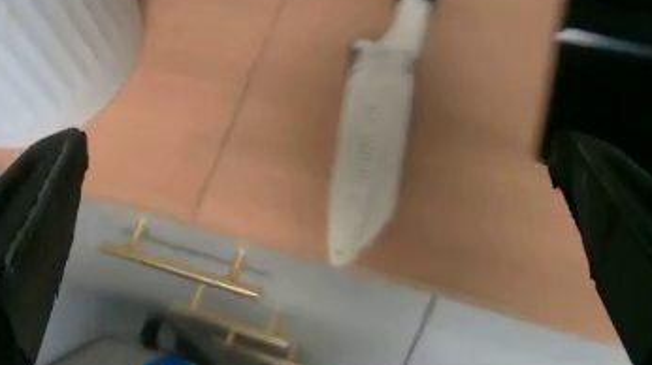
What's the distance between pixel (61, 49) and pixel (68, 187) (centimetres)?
28.4 centimetres
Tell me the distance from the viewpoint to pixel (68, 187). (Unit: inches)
4.3 inches
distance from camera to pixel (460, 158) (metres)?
0.382 metres
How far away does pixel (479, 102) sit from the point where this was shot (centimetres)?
39.5 centimetres
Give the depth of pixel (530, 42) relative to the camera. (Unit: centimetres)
41.0 centimetres
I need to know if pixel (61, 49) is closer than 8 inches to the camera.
nope
